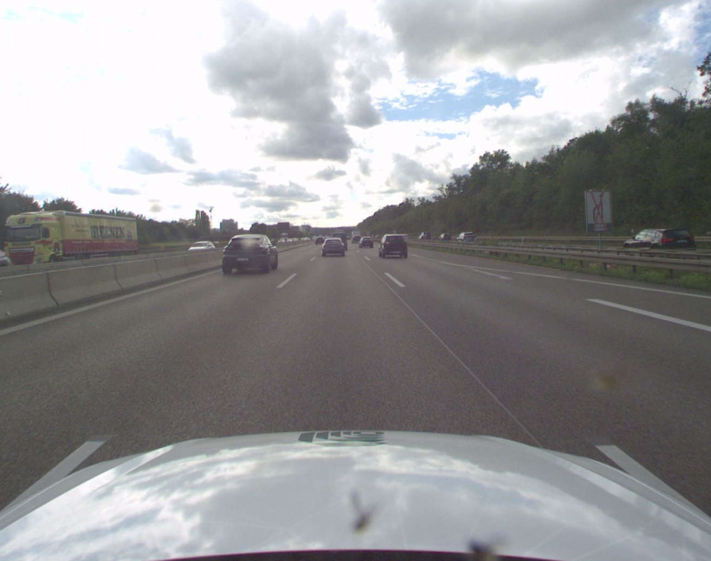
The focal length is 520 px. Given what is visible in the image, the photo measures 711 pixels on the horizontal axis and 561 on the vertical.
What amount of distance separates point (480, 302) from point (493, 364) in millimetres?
5731

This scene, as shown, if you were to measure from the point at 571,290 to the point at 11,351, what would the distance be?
12360 millimetres

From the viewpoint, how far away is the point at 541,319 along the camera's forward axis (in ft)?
30.9

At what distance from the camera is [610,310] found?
10.4 metres

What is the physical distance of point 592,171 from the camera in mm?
60935

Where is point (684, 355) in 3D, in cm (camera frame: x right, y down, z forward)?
(395, 87, 660)

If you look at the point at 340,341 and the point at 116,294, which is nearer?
the point at 340,341

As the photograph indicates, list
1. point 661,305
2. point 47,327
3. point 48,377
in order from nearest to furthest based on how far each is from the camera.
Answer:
1. point 48,377
2. point 47,327
3. point 661,305

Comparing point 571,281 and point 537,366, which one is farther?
point 571,281

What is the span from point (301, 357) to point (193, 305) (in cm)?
586

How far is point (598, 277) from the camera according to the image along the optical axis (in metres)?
18.2

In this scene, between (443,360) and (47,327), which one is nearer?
(443,360)

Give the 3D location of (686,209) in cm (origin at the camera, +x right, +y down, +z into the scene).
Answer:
(2586, -559, 4189)

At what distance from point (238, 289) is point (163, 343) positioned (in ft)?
25.2

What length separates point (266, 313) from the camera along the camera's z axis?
10.3 m

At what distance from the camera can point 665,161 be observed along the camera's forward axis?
43729mm

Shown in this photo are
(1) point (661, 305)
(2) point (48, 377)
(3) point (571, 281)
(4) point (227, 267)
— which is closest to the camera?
(2) point (48, 377)

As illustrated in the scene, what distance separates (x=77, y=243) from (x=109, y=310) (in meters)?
30.4

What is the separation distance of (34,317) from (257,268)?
33.9 feet

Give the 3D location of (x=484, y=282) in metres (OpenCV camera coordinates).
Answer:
(3.98, 0.02, 16.65)

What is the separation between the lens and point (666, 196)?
43.8 m

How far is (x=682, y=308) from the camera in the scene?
421 inches

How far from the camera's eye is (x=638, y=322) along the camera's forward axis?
914 cm
